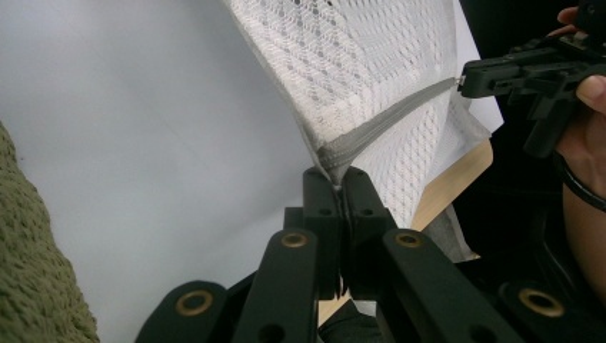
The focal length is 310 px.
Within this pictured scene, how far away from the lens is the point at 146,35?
172 mm

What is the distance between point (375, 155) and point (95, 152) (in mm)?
142

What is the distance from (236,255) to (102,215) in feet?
0.24

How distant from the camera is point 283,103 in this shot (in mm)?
226

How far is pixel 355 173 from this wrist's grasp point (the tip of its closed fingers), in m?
0.01

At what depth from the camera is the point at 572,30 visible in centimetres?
26.3

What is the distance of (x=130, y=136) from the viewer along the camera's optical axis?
0.523ft

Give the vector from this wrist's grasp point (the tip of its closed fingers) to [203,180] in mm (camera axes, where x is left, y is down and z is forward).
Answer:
(68, -1, 67)

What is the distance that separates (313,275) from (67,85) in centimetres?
15.6

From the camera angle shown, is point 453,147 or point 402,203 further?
point 453,147

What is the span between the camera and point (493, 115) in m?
0.47

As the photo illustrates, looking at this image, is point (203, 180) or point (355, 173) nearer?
point (355, 173)

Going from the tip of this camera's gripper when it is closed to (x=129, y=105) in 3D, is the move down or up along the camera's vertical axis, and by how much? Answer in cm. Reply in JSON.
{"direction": "up", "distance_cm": 4.1}

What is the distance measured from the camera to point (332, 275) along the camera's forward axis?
8.1 cm

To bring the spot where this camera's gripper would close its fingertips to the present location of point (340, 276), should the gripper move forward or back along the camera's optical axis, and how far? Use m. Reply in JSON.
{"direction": "back", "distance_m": 0.027}

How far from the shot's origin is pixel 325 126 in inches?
4.78

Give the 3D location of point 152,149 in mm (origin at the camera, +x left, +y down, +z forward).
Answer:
(80, -12, 165)

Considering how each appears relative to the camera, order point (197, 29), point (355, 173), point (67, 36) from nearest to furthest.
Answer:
1. point (355, 173)
2. point (67, 36)
3. point (197, 29)

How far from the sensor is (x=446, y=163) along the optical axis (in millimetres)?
370

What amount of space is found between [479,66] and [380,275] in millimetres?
234

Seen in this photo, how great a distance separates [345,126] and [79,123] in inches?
4.95

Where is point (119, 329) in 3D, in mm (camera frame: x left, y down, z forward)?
(85, 74, 143)

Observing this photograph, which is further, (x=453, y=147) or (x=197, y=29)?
(x=453, y=147)

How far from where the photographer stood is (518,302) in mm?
53

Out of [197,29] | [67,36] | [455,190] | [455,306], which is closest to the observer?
[455,306]

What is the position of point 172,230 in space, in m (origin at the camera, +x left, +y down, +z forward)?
(0.069, 0.032, 0.165)

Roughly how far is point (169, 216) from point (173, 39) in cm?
10.4
